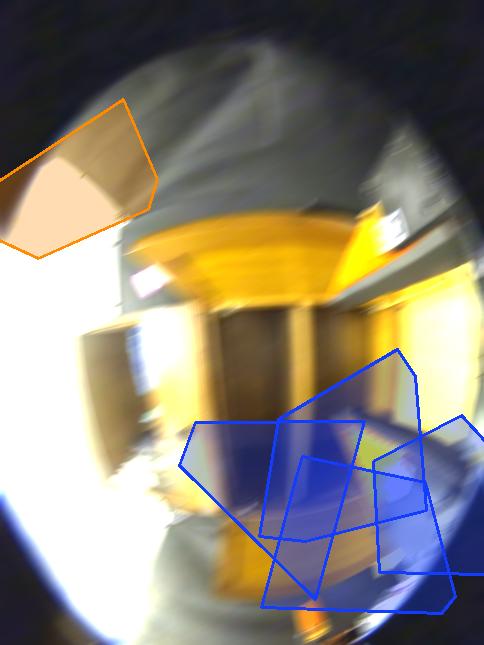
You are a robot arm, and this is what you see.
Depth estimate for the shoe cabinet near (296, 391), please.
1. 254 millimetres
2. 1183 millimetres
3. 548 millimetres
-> 3. 548 millimetres
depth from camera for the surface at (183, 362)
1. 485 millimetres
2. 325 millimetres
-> 1. 485 millimetres
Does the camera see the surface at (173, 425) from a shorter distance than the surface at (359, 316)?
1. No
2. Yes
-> 2. Yes
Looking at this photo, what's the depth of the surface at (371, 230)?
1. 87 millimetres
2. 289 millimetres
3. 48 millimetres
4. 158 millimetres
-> 1. 87 millimetres
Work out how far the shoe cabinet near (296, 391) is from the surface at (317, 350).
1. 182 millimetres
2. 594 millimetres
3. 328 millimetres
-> 3. 328 millimetres
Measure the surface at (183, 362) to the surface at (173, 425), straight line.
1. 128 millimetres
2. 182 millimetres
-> 2. 182 millimetres
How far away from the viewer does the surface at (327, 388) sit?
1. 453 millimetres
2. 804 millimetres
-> 2. 804 millimetres
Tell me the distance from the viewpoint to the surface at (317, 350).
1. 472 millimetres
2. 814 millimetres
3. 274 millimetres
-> 2. 814 millimetres
